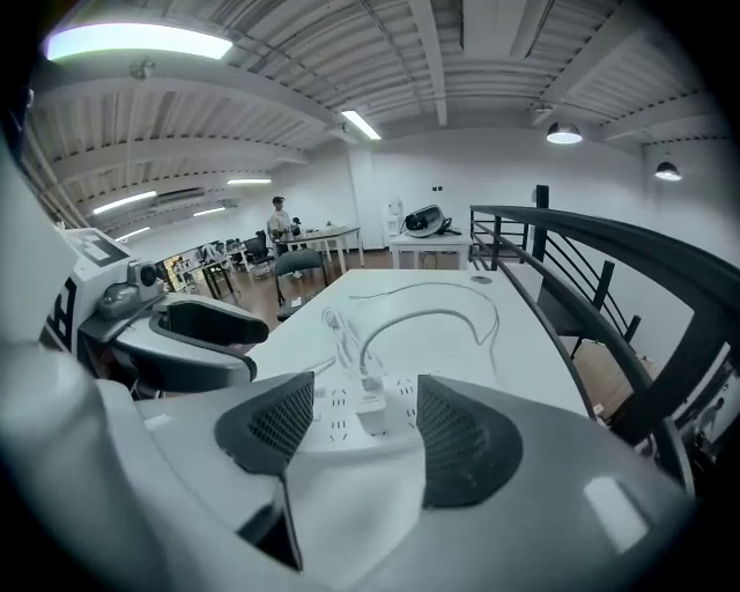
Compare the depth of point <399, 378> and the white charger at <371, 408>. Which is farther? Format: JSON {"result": "point <399, 378>"}
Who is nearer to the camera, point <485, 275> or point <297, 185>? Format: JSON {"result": "point <485, 275>"}
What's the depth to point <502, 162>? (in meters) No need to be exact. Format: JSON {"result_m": 2.3}
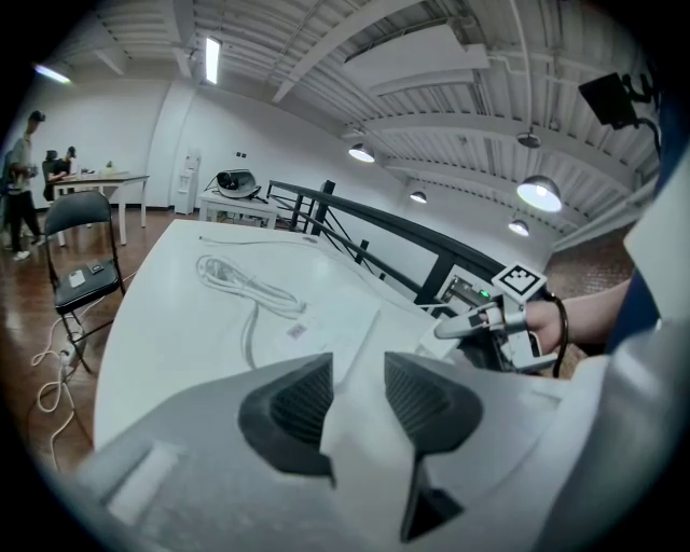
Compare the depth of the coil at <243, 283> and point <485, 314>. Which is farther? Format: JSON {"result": "coil at <243, 283>"}
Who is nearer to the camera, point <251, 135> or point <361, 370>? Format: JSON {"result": "point <361, 370>"}
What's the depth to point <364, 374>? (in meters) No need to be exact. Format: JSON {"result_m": 0.2}
